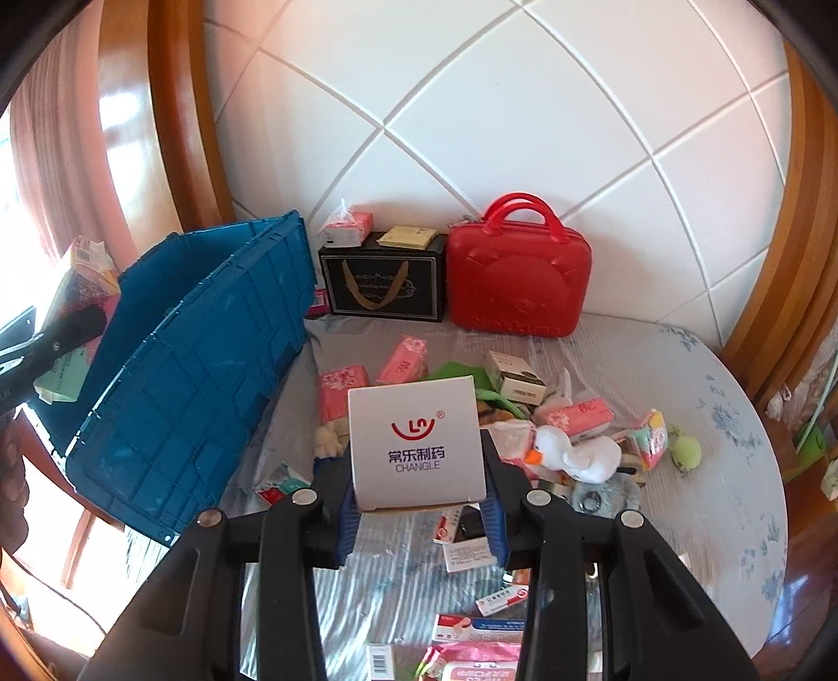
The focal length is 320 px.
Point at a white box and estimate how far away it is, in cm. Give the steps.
Pixel: (413, 443)
Edges: (351, 452), (480, 439)
Apparent span = sqrt((480 - 351)^2 + (452 - 439)^2) = 130 px
True span ≈ 3.6 cm
Distance from the camera = focal length * true span / apparent span = 320 * 3.6 / 130 = 8.9 cm
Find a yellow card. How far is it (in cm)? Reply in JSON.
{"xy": [409, 237], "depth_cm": 67.6}
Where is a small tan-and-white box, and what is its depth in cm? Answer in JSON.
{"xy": [516, 379], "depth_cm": 48.9}
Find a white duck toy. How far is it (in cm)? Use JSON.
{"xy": [570, 453], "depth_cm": 33.6}
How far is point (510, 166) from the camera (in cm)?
58.8
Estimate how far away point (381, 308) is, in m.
0.760
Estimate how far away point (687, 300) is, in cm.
67.2
